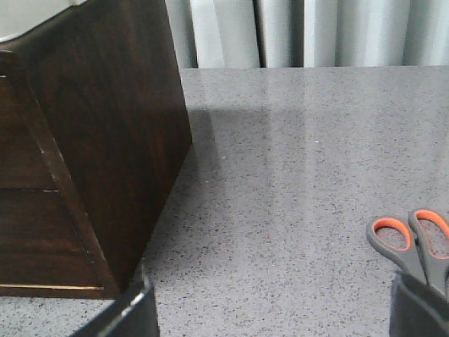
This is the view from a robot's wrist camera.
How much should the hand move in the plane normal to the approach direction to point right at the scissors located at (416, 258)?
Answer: It's 12.1 centimeters to the right and 10.1 centimeters down in the gripper's frame.
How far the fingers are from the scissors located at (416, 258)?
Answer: It's 26.0 centimeters.
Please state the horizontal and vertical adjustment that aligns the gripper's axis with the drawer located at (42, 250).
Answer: The sideways and vertical offset from the gripper's axis to the drawer located at (42, 250) is 16.9 centimeters to the left and 7.7 centimeters down.
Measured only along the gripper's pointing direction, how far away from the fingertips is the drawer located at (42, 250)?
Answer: 17.9 centimeters from the fingertips.
